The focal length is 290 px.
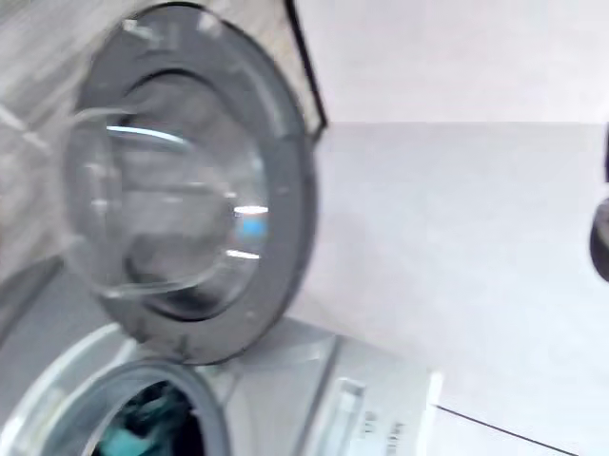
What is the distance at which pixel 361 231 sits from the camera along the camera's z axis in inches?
40.94

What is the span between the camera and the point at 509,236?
0.874 metres

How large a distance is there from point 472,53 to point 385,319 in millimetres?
967

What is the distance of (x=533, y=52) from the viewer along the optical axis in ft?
3.153

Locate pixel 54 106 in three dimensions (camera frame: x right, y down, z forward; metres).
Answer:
(-0.561, -0.281, 0.623)

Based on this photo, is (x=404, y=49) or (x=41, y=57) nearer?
(x=41, y=57)

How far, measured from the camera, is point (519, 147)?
1044mm

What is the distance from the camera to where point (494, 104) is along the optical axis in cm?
108.4

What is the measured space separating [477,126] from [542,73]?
9.69 inches

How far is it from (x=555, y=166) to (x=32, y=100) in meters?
1.436

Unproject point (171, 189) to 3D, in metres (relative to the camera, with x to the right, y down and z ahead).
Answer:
(-0.127, -0.042, 0.259)

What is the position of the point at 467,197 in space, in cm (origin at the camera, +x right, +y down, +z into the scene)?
(53.2, -13.5, 99.1)

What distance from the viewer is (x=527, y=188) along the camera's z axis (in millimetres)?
949

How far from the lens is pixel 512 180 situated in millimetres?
980

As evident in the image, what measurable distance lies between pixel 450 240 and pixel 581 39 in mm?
764

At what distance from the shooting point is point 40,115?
1.967ft

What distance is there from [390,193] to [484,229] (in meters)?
0.340

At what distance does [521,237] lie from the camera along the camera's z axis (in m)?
0.861

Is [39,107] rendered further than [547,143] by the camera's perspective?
No

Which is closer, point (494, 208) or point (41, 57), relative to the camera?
point (41, 57)

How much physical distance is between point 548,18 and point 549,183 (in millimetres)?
518
